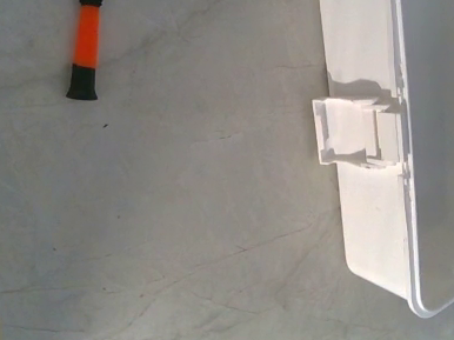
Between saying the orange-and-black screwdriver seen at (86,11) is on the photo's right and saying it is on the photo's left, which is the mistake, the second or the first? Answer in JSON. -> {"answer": "the first"}
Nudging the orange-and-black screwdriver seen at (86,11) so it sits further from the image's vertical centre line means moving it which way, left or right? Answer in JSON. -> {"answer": "left"}
